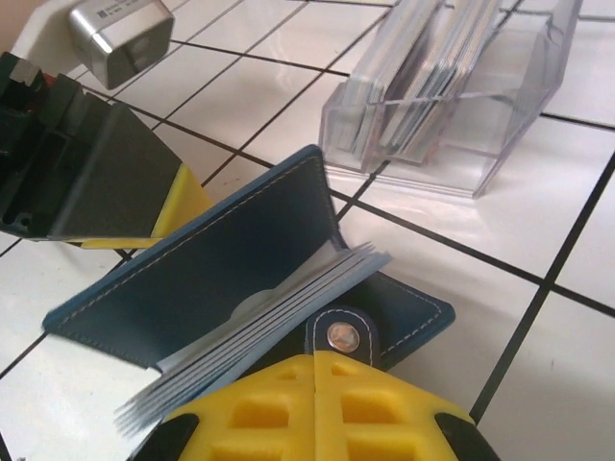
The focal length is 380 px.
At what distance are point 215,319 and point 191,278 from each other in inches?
1.33

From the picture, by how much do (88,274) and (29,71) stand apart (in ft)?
0.43

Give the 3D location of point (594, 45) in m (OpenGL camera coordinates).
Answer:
(0.176, 0.116, -0.230)

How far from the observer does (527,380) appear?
0.446 ft

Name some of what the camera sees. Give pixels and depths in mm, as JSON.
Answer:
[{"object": "card holder", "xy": [484, 116], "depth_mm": 220}, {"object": "dark blue wallet", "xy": [220, 270], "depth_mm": 137}, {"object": "grey metal block", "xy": [119, 38], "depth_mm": 169}]

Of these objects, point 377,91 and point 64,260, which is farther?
point 64,260

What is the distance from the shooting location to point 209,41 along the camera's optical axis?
0.39m

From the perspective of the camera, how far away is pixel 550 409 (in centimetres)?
12.9

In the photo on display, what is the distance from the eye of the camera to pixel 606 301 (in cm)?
14.4

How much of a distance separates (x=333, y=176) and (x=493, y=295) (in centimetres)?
10.9

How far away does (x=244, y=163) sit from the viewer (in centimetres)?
25.5

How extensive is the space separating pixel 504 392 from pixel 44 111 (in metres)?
0.20

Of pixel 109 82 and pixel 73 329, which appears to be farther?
pixel 109 82

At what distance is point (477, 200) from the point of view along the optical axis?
0.19 meters

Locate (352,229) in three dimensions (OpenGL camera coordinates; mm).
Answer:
(23, 3, -198)

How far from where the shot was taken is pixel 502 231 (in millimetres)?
174

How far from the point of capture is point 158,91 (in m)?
0.35
